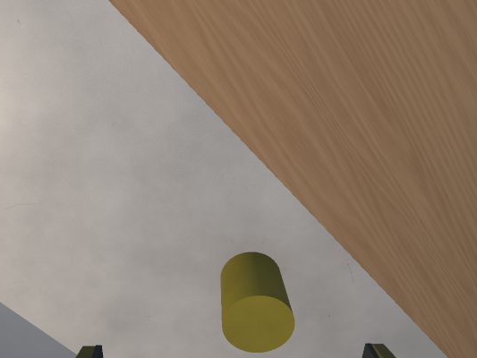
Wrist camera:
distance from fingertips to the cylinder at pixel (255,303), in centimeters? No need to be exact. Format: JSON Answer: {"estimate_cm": 11}
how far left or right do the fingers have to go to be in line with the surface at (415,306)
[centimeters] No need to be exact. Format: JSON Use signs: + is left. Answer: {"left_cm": -15}
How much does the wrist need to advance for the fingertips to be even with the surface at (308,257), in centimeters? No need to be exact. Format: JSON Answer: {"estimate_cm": 14}
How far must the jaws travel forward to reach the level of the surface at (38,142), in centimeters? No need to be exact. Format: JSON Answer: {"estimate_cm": 15}
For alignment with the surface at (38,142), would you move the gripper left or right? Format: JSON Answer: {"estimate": "left"}
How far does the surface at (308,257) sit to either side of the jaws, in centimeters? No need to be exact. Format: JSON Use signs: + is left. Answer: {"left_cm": -7}
